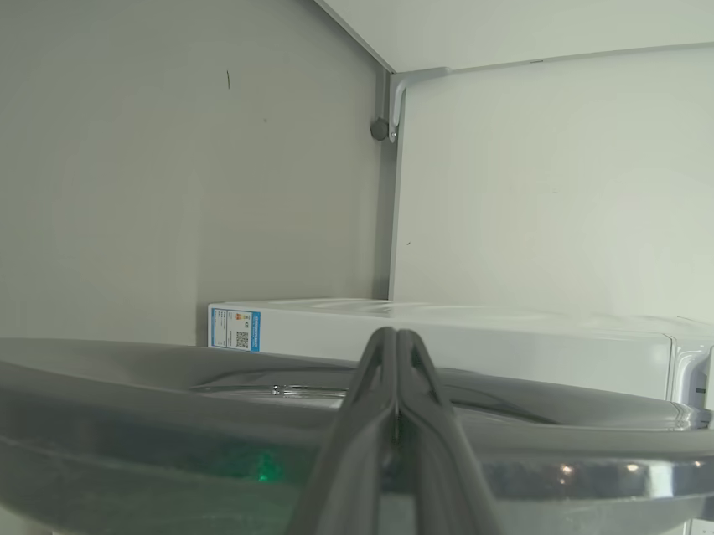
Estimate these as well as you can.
Where along the depth axis is the point at (x=154, y=311), counting from the camera?
(1) 22.4 cm (2) 37.0 cm (3) 61.3 cm
3
ok so the point at (x=697, y=379) and the point at (x=119, y=102), which one is further away from the camera in this shot
(1) the point at (x=119, y=102) (2) the point at (x=697, y=379)
1
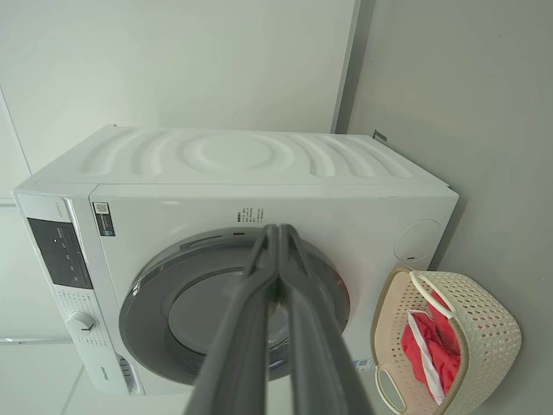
Where along the depth axis is the point at (x=546, y=63), counting from the camera?
(1) 38.7 cm (2) 21.4 cm
1
ok so the point at (x=358, y=89) and the point at (x=266, y=154), which one is further away from the camera in this shot
(1) the point at (x=358, y=89) (2) the point at (x=266, y=154)
1
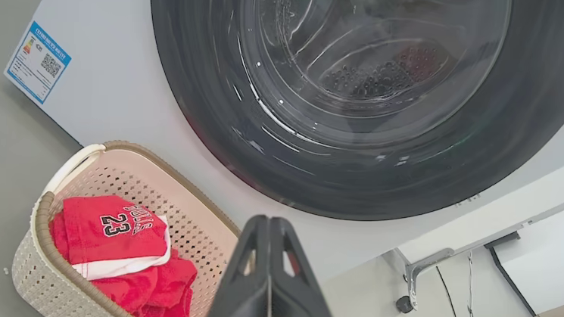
Where along the depth axis is the point at (x=255, y=41), counting from the camera?
(1) 21.8 cm (2) 46.0 cm (3) 10.4 cm
2
ok so the point at (x=508, y=23) and the point at (x=375, y=166), which one is further away from the camera in this shot
(1) the point at (x=508, y=23) (2) the point at (x=375, y=166)
2
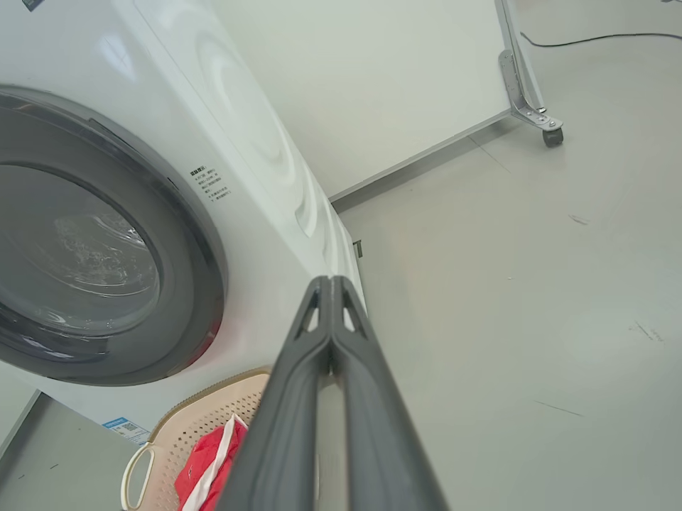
Where along the depth axis is the point at (x=382, y=151), counting from the camera?
(1) 140.1 cm (2) 98.4 cm (3) 199.5 cm (4) 69.1 cm
2
ok so the point at (x=618, y=106) and the point at (x=163, y=162), which one is further away from the camera in this shot
(1) the point at (x=618, y=106) (2) the point at (x=163, y=162)
1
